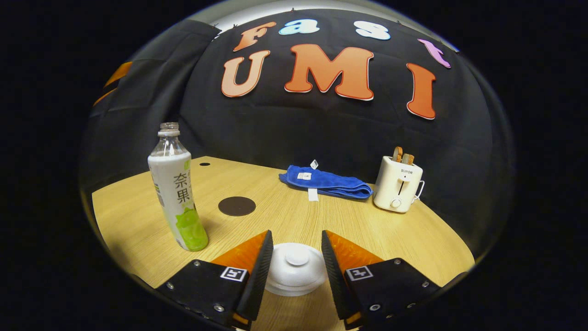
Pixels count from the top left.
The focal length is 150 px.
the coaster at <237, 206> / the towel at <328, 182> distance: 0.283 metres.
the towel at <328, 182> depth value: 0.453 metres.
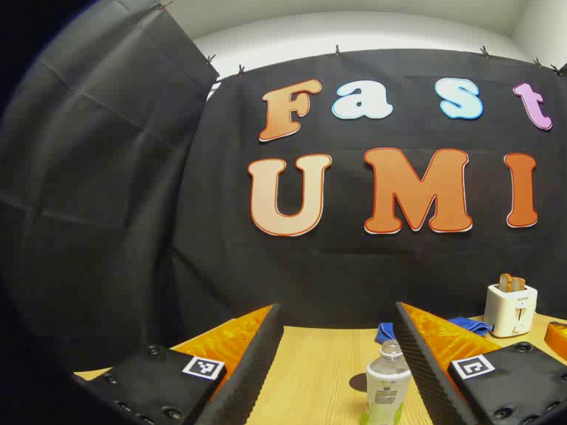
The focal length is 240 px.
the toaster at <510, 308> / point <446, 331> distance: 0.508 metres.
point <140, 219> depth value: 0.608 metres.
